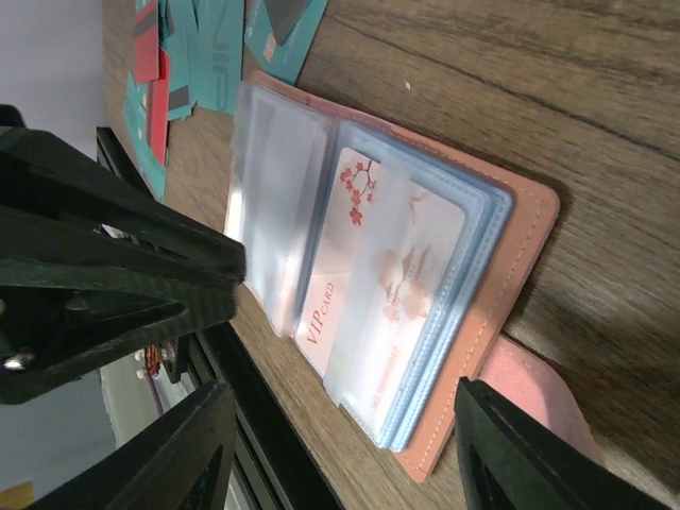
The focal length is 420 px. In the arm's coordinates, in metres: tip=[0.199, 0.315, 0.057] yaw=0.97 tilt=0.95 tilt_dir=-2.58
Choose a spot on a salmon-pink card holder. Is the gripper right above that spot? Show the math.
Salmon-pink card holder: at (393, 244)
Going straight down, the gripper lands at: (447, 367)
Offset right in the picture ~ -0.019 m
Offset up in the picture ~ 0.033 m
Picture right, in the arm's axes = (cos(yaw), sin(yaw)) = (cos(0.97), sin(0.97)) = (0.565, 0.825)
Picture up, in the arm's axes = (-sin(yaw), cos(yaw)) = (-0.825, 0.565)
Move = offset right * picture right + offset up * picture up = -0.019 * (0.565, 0.825) + 0.033 * (-0.825, 0.565) = (-0.038, 0.003) m
New position = tip + move = (0.199, 0.315) + (-0.038, 0.003) = (0.161, 0.318) m
Distance to move = sqrt((-0.038)**2 + 0.003**2) = 0.038 m
Lined up (within 0.02 m)? 0.038 >= 0.02, so no
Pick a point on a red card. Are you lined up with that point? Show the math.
Red card: at (147, 16)
Going straight down, the gripper lands at: (447, 367)
Offset right in the picture ~ -0.285 m
Offset up in the picture ~ 0.193 m
Picture right, in the arm's axes = (cos(yaw), sin(yaw)) = (cos(0.97), sin(0.97)) = (0.565, 0.825)
Picture up, in the arm's axes = (-sin(yaw), cos(yaw)) = (-0.825, 0.565)
Move = offset right * picture right + offset up * picture up = -0.285 * (0.565, 0.825) + 0.193 * (-0.825, 0.565) = (-0.320, -0.126) m
New position = tip + move = (0.199, 0.315) + (-0.320, -0.126) = (-0.121, 0.189) m
Distance to move = sqrt((-0.320)**2 + (-0.126)**2) = 0.344 m
Lined up (within 0.02 m)? 0.344 >= 0.02, so no
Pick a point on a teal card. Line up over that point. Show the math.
Teal card: at (282, 61)
Going straight down, the gripper lands at: (447, 367)
Offset right in the picture ~ -0.093 m
Offset up in the picture ~ 0.108 m
Picture right, in the arm's axes = (cos(yaw), sin(yaw)) = (cos(0.97), sin(0.97)) = (0.565, 0.825)
Picture up, in the arm's axes = (-sin(yaw), cos(yaw)) = (-0.825, 0.565)
Move = offset right * picture right + offset up * picture up = -0.093 * (0.565, 0.825) + 0.108 * (-0.825, 0.565) = (-0.142, -0.016) m
New position = tip + move = (0.199, 0.315) + (-0.142, -0.016) = (0.057, 0.299) m
Distance to move = sqrt((-0.142)**2 + (-0.016)**2) = 0.143 m
Lined up already (within 0.02 m)? 0.143 >= 0.02, so no
